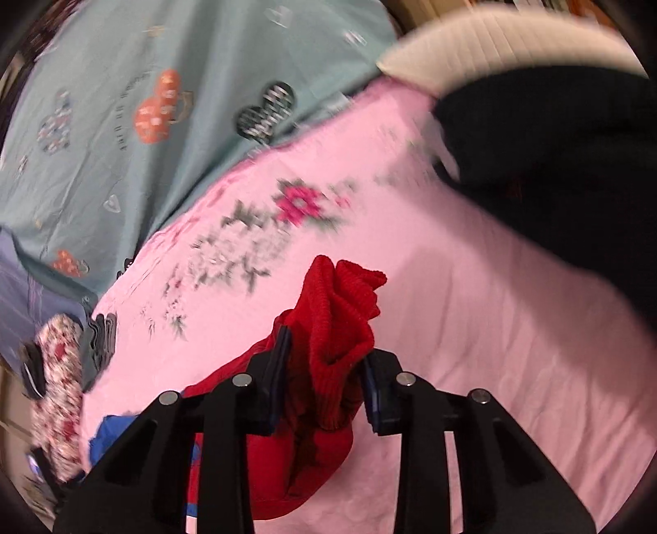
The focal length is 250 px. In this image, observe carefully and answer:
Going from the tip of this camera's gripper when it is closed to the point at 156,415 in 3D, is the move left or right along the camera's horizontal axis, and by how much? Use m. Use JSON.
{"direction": "left", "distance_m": 0.050}

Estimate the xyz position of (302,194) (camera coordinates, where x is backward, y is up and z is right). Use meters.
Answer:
(-0.321, 0.099, -0.029)

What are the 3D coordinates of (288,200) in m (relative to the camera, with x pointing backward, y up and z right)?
(-0.325, 0.092, -0.048)

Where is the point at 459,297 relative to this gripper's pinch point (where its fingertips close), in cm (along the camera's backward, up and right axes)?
(-3.2, 1.7, 9.4)

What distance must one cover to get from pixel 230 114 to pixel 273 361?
0.51 metres

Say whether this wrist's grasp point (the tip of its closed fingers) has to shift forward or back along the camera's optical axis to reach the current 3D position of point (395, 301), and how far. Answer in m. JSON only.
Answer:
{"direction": "forward", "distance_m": 0.055}

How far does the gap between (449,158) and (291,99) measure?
1.199 feet

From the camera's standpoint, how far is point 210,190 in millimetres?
457

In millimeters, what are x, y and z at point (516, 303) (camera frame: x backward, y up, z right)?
(-136, -22, 131)

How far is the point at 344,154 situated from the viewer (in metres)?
0.33

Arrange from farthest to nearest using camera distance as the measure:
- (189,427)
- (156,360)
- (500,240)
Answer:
(156,360) > (500,240) > (189,427)

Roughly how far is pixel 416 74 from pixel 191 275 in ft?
1.48

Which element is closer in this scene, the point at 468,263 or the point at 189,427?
the point at 189,427

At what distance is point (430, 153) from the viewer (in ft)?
0.86

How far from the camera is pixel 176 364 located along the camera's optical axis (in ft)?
0.86

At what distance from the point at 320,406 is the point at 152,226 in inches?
24.03

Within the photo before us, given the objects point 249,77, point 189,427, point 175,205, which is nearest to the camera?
point 189,427

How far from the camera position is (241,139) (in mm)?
450

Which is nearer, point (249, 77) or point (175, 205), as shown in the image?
point (249, 77)

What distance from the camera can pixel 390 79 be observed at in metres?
0.37

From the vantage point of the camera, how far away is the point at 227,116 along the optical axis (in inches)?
16.46

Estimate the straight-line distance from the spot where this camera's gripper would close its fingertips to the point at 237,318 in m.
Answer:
0.15

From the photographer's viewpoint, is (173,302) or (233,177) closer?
(173,302)

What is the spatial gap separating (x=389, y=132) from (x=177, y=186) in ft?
1.46

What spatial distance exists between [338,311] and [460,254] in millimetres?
129

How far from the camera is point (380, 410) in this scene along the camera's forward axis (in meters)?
0.07

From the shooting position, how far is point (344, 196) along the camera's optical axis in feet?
0.93
